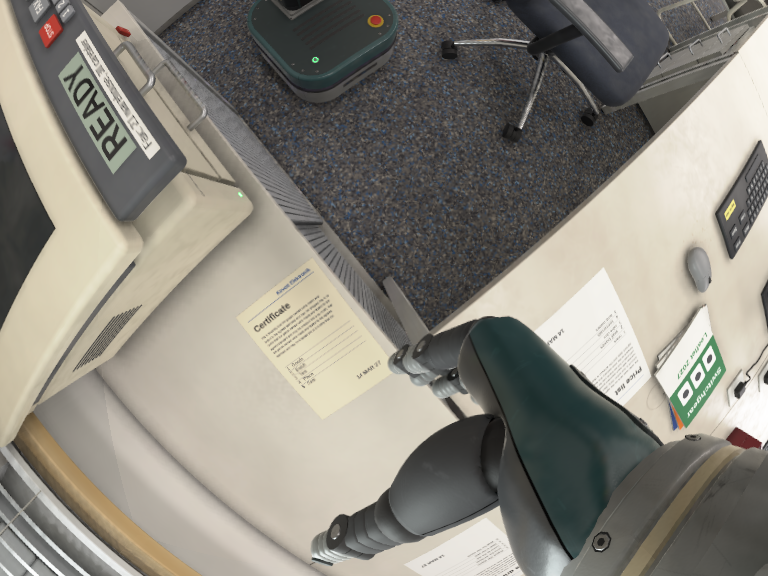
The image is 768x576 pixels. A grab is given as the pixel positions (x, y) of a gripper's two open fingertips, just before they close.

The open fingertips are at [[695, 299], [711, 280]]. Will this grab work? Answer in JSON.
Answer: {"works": false, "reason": "slips"}

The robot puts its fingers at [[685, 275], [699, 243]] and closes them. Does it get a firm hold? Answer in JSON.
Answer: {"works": true}

